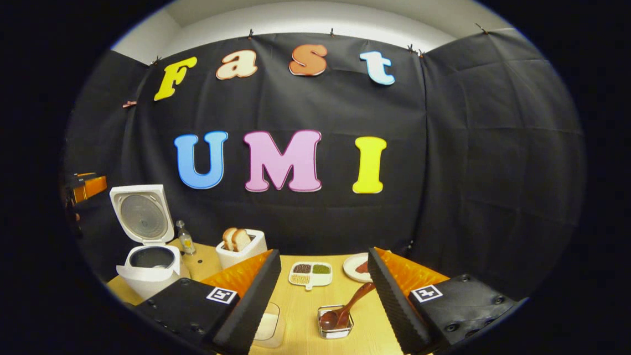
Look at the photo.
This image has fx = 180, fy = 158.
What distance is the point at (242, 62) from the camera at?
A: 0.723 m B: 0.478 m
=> A
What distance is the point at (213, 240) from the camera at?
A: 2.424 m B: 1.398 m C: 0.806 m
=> C
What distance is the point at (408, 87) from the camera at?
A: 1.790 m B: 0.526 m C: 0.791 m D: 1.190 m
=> C
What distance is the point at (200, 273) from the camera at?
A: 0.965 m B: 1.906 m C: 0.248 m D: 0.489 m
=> D
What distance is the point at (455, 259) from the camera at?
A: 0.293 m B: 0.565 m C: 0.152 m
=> B
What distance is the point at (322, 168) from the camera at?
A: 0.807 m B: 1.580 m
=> A
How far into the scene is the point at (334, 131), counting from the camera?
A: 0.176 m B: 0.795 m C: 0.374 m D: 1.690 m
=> B
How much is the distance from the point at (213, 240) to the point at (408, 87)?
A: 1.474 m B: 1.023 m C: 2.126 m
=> A
